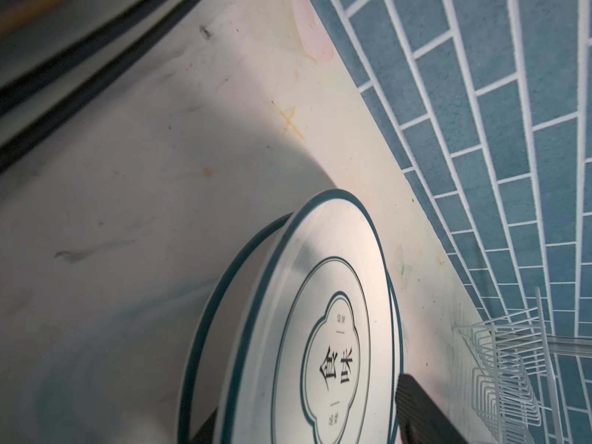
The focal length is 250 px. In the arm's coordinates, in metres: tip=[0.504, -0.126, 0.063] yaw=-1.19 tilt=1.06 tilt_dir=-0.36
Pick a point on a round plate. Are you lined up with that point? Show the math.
Round plate: pixel (315, 367)
Going straight down, the gripper lands at: (244, 368)
Gap right in the picture: about 0.029 m
Gap up in the picture: about -0.001 m
Picture right, in the arm's axes = (cos(yaw), sin(yaw)) = (cos(-1.19), sin(-1.19)) = (0.372, -0.928)
Picture up, in the arm's axes = (-sin(yaw), cos(yaw)) = (0.928, 0.372)
Move = gap right * picture right + gap up * picture up = 0.029 * (0.372, -0.928) + (-0.001) * (0.928, 0.372) = (0.010, -0.027) m
Target = tip + move = (0.504, -0.126) + (0.010, -0.027) = (0.514, -0.153) m
Length of the move = sqrt(0.010^2 + (-0.027)^2) = 0.029 m
Lined up (within 0.02 m)? 0.029 >= 0.02, so no
